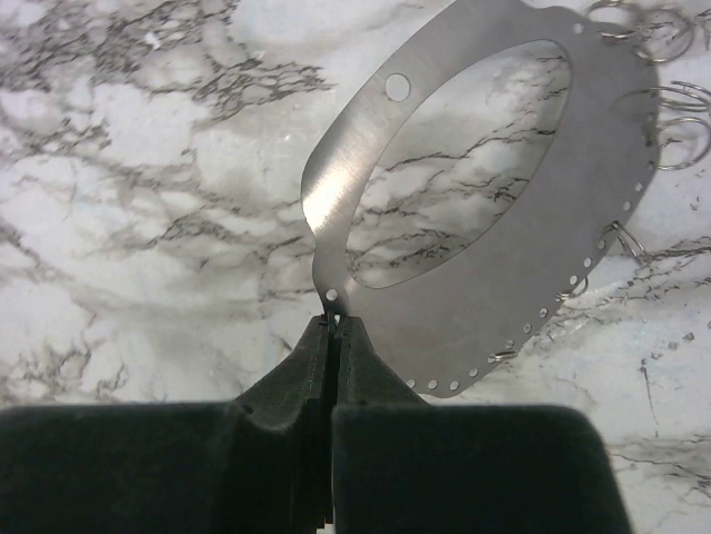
Q1. Say whether the point at (61, 158) sits closer to the lens than the point at (519, 28) does.
A1. Nope

Q2. From this vantage point, how far off is the point at (550, 233)?
A2. Roughly 193 millimeters

Q3. Give an estimate of the distance between the point at (48, 194) and the point at (61, 158).
A3. Roughly 23 millimeters

Q4. Of the point at (344, 92) and the point at (48, 194), which is a longer way from the camera?
A4. The point at (48, 194)

Q5. Which is nearest the camera out of the point at (29, 373) and the point at (612, 241)?
A5. The point at (612, 241)

